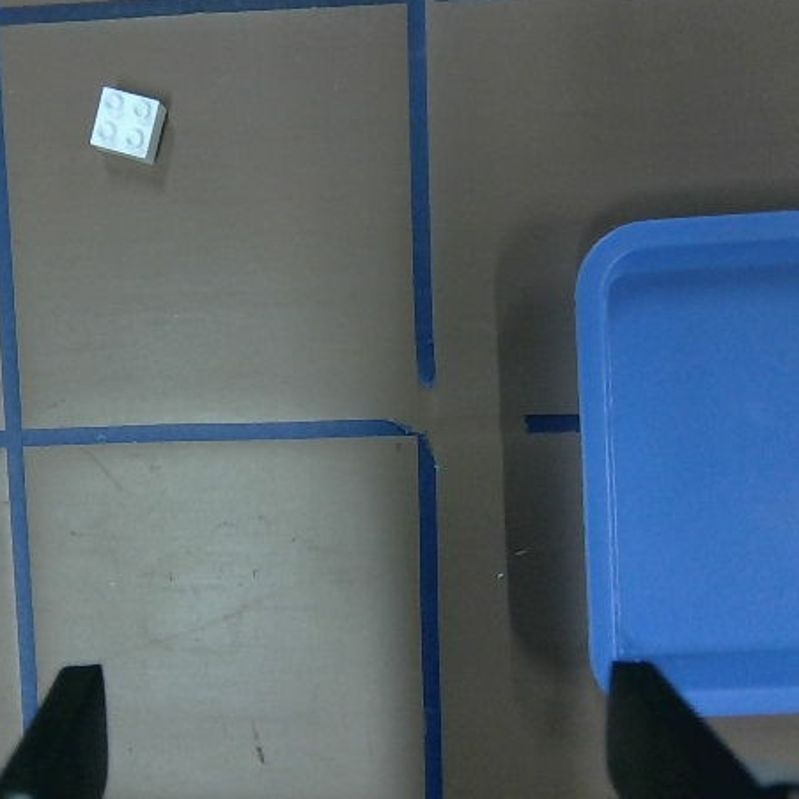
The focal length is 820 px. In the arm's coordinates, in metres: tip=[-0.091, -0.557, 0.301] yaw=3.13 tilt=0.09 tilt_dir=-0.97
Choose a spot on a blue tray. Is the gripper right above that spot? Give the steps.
Blue tray: at (720, 321)
Going straight down, the gripper lands at: (350, 452)
Offset right in the image ≈ 0.204 m
Offset up in the image ≈ 0.071 m
Image right, in the arm's axes = (cos(yaw), sin(yaw)) = (cos(3.13), sin(3.13)) = (-1.000, 0.012)
Image up, in the arm's axes = (-sin(yaw), cos(yaw)) = (-0.012, -1.000)
Move = offset right * image right + offset up * image up = 0.204 * (-1.000, 0.012) + 0.071 * (-0.012, -1.000) = (-0.205, -0.069) m
Target = tip + move = (-0.091, -0.557) + (-0.205, -0.069) = (-0.296, -0.626) m
Length of the move = sqrt((-0.205)^2 + (-0.069)^2) = 0.216 m
Lined up (within 0.02 m)? 0.216 >= 0.02, so no
